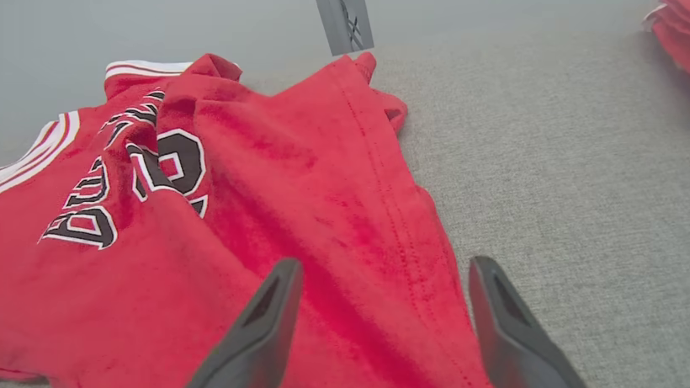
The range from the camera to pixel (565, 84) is 260 millimeters.
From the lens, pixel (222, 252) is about 182 millimeters away.
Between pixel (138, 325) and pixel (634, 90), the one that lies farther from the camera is pixel (634, 90).
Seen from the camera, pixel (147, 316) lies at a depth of 191 millimeters.
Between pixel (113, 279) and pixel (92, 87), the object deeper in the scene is pixel (92, 87).
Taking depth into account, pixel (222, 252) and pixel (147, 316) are 49 millimeters apart.
